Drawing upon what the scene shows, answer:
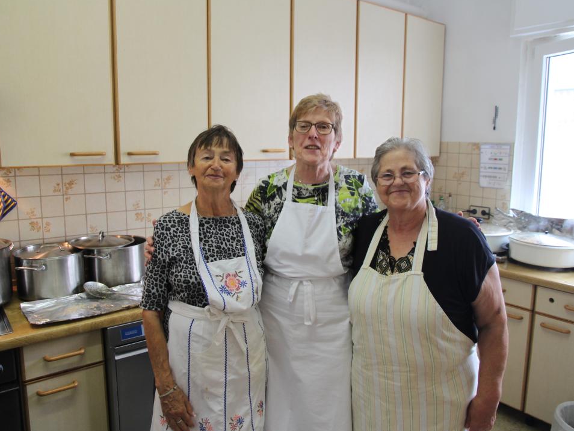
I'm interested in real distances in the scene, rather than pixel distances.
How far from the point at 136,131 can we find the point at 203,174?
69 centimetres

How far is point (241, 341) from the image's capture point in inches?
54.2

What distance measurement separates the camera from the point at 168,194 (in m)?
2.41

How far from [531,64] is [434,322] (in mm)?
2107

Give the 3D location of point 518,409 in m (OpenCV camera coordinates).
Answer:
(1.18, 0.99, 2.44)

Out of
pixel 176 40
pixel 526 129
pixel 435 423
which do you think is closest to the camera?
pixel 435 423

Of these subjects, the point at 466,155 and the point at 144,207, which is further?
the point at 466,155

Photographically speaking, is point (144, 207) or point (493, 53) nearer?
point (144, 207)

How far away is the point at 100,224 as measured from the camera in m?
2.22

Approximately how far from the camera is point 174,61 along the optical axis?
6.47ft

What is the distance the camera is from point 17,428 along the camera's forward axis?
5.44ft

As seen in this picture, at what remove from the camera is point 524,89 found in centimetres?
278

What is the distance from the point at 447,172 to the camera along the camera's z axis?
3.17m

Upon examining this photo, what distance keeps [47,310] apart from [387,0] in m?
2.47

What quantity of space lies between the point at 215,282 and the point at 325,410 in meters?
0.53

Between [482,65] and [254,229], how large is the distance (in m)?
2.15

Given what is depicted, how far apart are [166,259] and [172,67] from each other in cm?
97

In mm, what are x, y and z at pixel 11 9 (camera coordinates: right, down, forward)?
(-929, -694, 1623)

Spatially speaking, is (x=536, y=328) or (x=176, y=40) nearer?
(x=176, y=40)

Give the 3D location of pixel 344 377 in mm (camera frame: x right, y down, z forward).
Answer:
(175, 491, 1463)

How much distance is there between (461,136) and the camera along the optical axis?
10.1ft

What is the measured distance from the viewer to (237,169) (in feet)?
4.79

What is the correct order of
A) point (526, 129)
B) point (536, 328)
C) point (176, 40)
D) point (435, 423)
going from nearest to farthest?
point (435, 423), point (176, 40), point (536, 328), point (526, 129)
